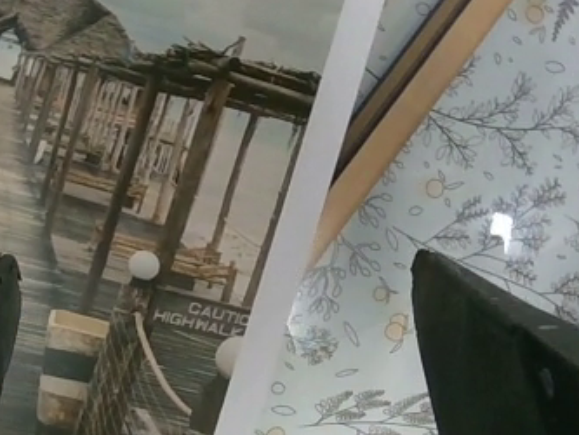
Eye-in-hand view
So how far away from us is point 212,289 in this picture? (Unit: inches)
11.0
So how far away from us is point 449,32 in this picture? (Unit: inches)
11.5
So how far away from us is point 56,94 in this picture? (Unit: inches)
10.0
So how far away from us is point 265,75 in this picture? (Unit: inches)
10.7
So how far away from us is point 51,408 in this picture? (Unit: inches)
10.6
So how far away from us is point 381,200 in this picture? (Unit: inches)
12.5
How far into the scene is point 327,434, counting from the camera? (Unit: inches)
12.9
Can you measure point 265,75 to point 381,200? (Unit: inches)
3.3
